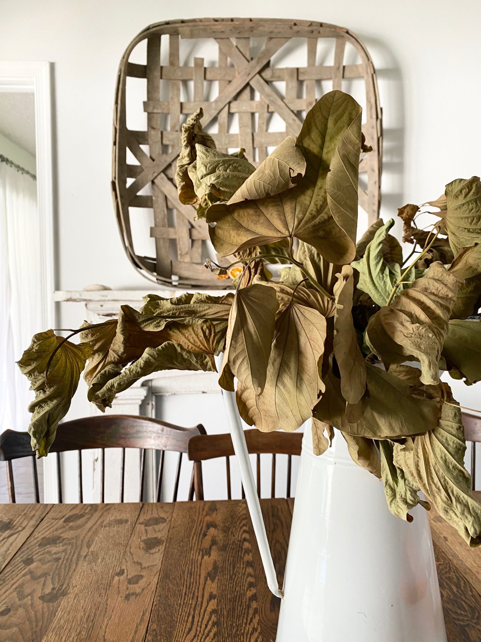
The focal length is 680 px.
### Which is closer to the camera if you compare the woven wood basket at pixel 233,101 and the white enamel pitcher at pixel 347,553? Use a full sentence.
Of the woven wood basket at pixel 233,101 and the white enamel pitcher at pixel 347,553, the lower depth value goes to the white enamel pitcher.

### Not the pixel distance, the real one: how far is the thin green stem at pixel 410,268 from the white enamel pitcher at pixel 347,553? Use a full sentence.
The segment joining the thin green stem at pixel 410,268 and the white enamel pitcher at pixel 347,553 has a length of 0.33 m.

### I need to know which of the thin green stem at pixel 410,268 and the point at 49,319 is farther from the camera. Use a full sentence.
Comparing the point at 49,319 and the thin green stem at pixel 410,268, the more distant object is the point at 49,319.

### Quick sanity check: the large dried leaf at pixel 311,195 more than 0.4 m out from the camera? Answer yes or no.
Yes.

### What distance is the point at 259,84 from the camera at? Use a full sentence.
The point at 259,84 has a depth from the camera of 2.61 m.

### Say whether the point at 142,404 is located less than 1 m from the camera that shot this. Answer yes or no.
No.

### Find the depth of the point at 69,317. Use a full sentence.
Looking through the camera, the point at 69,317 is about 2.69 m away.

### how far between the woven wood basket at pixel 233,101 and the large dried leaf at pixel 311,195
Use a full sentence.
The real-world distance between the woven wood basket at pixel 233,101 and the large dried leaf at pixel 311,195 is approximately 2.13 m.

